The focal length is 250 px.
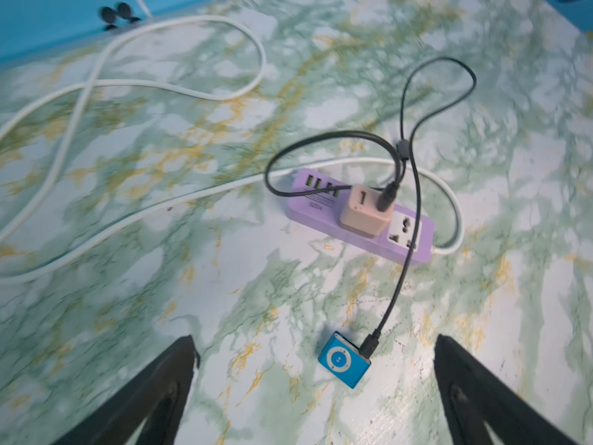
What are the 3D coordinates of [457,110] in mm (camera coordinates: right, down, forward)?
(238, -156, 349)

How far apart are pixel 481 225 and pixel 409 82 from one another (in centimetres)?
21.7

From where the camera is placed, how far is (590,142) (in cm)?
34.9

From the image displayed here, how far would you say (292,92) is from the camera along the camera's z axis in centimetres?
33.4

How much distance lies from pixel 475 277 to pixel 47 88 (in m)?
0.545

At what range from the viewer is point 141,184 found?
0.924 feet

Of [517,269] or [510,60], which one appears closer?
[517,269]

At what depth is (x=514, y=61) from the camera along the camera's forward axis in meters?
0.389

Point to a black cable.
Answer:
[407, 265]

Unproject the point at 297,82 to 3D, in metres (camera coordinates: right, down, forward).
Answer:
(0.002, -0.183, 0.339)

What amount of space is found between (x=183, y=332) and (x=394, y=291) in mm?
212

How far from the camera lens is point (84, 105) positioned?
303 mm

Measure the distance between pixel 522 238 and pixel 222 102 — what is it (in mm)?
411

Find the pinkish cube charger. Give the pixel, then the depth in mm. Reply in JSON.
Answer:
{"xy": [365, 210], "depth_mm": 218}

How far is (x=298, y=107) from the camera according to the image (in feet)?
1.075

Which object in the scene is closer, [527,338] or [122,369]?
[122,369]

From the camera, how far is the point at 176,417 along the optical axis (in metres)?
0.091

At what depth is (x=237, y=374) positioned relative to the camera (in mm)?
237

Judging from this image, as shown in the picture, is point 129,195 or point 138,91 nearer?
point 129,195
